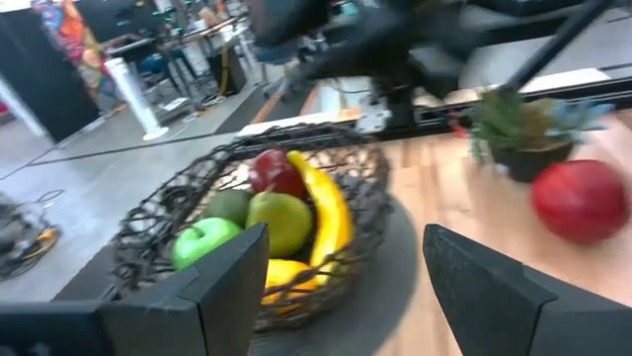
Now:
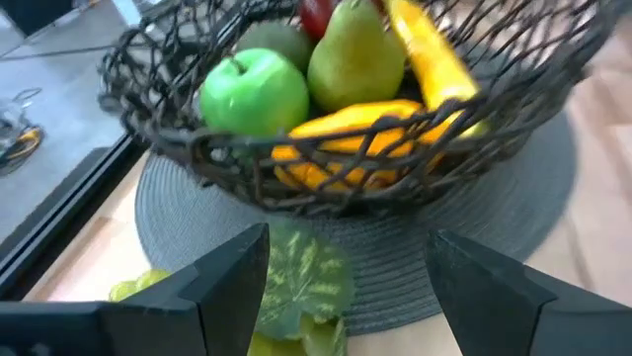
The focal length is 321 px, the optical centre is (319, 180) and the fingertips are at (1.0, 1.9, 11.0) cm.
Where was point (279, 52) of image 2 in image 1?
[227, 218]
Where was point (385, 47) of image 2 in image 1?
[293, 213]
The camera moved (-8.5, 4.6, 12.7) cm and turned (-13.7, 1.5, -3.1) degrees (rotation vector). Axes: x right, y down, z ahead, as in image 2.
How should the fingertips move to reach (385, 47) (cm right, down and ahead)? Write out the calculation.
Match in image 1: (293, 213)
Lens distortion: small
With the camera's turn undone = (293, 213) rotated by (13.7, -1.5, 3.1) degrees = (285, 134)
Disparity in x = 285 - 385 = -100 px
Pixels from centre = 285 - 319 = -34 px
Depth = (focal length * move right - pixels from centre * move ahead) / disparity = (321 * (-8.5) - (-34) * 12.7) / (-100) = (-2728.5 - (-431.8)) / (-100) = -2296.7 / (-100) = 23.0 cm
Right of the camera = (x - centre x) * depth / focal length = (385 - 319) * 23.0 / 321 = 4.7 cm
Down from the camera = (y - centre y) * depth / focal length = (47 - 180) * 23.0 / 321 = -9.5 cm
Offset = (right, down, depth) - fingertips = (4.7, -9.5, 23.0) - (1.0, 1.9, 11.0) = (3.7, -11.4, 12.0) cm
Is that point where the fingertips would close? no
